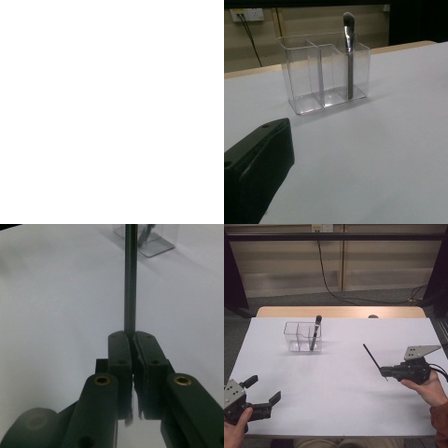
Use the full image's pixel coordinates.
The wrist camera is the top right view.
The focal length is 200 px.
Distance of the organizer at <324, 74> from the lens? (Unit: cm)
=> ~29.6 cm
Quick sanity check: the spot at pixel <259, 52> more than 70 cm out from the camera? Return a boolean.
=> true
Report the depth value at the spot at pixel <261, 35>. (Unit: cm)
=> ~141.3 cm
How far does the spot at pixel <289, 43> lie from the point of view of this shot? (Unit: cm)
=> ~30.7 cm
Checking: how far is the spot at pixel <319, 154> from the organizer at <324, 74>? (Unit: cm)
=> ~11.6 cm
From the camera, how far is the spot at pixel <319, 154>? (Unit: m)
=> ~0.248 m
